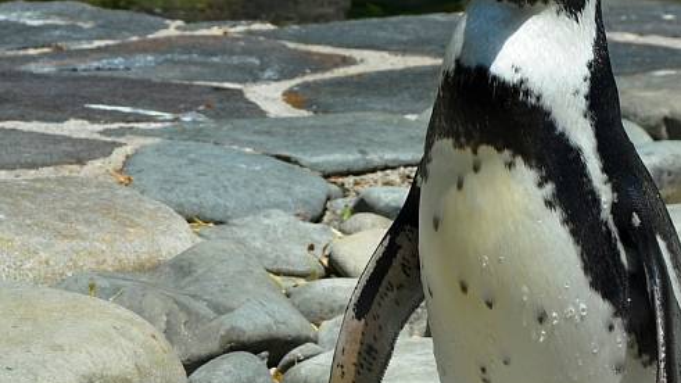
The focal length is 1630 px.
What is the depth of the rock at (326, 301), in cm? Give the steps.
Edge pixels: (288, 297), (356, 284)
True span ≈ 18.1 cm
Span in the image = √((356 - 288)² + (297 - 284)²) = 69 px
Distance = focal length · true span / span in the image = 1630 · 18.1 / 69 = 427.6 cm
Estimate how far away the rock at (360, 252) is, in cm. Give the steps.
Edge pixels: (374, 227), (345, 277)
True span ≈ 15.9 cm
Span in the image = √((374 - 345)² + (277 - 227)²) = 58 px
Distance = focal length · true span / span in the image = 1630 · 15.9 / 58 = 446.8 cm
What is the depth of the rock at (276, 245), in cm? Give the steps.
Edge pixels: (201, 227), (327, 264)
True span ≈ 36.9 cm
Span in the image = √((327 - 201)² + (264 - 227)²) = 131 px
Distance = focal length · true span / span in the image = 1630 · 36.9 / 131 = 459.1 cm
